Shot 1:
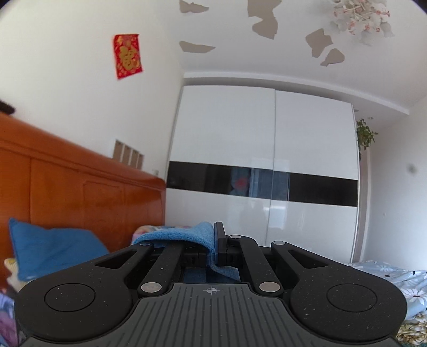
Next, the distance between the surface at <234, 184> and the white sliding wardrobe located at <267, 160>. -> About 0.41 m
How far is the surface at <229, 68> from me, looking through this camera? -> About 2.05 m
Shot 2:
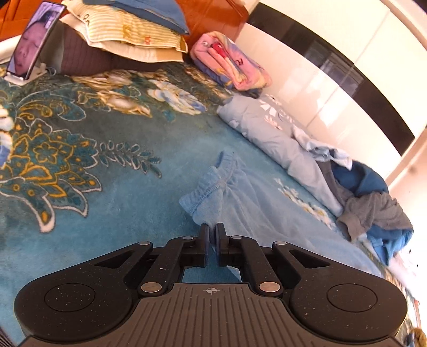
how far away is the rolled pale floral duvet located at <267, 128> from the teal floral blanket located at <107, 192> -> About 0.45 m
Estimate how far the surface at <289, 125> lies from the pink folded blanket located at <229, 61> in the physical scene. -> About 0.48 m
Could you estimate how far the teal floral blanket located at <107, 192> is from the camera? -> About 0.20 m
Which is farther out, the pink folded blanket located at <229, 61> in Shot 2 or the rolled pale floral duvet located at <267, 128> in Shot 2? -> The pink folded blanket
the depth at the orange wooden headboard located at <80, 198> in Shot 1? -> About 0.72 m
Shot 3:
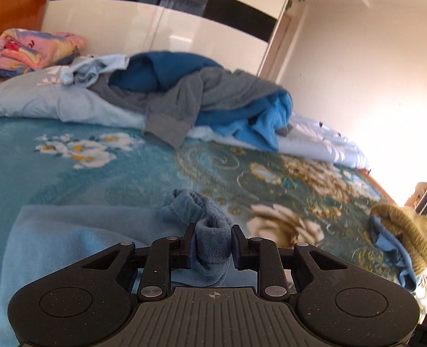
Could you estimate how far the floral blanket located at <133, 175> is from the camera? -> About 0.31 m
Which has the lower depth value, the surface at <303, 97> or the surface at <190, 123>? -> The surface at <190, 123>
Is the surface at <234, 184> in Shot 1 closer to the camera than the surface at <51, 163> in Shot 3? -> No
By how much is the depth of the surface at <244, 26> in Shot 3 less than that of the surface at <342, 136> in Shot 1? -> 0.30 m
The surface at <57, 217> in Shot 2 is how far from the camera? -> About 0.15 m
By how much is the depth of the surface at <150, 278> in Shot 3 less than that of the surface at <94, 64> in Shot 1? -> 0.77 m
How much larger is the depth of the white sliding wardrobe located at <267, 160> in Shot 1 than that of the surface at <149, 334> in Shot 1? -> About 1.89 m
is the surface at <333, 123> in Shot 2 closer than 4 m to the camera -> Yes
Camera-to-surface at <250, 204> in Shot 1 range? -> About 1.89 m
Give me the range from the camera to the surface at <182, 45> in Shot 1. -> About 1.72 m
